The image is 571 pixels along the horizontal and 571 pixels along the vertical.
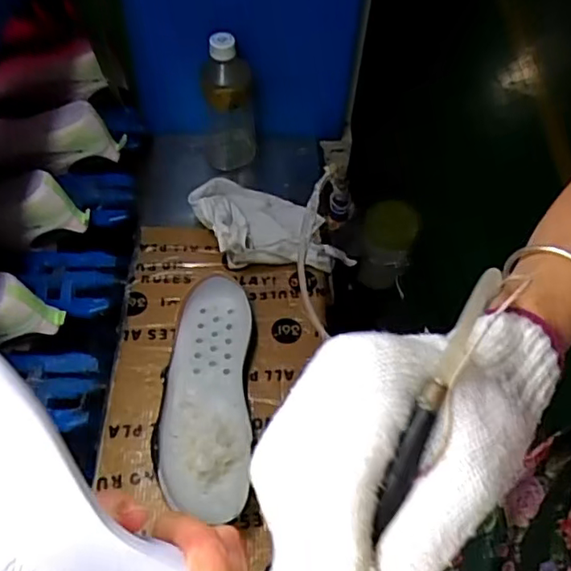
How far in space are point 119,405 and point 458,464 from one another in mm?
458

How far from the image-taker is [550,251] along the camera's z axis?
0.990 ft

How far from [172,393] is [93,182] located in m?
0.345

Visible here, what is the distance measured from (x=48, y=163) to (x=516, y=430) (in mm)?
719

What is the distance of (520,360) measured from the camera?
0.812 feet

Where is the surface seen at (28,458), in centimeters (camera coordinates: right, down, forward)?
(-7.7, 5.2, 17.5)

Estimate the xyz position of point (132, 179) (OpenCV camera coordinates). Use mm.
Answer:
(-211, -146, 806)

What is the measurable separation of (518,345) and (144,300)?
490 millimetres

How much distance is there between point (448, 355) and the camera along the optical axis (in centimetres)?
21.9

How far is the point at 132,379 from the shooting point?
0.613 m

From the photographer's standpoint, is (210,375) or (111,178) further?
(111,178)

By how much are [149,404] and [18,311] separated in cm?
16.8

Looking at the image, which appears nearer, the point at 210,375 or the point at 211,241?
the point at 210,375

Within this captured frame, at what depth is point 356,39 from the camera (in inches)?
25.20

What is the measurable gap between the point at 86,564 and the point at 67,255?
600mm

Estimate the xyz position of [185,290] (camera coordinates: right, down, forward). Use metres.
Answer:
(-0.115, 0.006, 0.673)

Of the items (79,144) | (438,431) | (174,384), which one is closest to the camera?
(438,431)

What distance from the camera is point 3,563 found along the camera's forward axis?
0.169 meters

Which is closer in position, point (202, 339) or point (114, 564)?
point (114, 564)

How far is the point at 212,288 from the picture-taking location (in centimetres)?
64.3

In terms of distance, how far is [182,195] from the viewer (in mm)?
771

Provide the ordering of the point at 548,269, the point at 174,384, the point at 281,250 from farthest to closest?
the point at 281,250, the point at 174,384, the point at 548,269

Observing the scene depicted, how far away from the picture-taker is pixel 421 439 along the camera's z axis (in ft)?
0.683
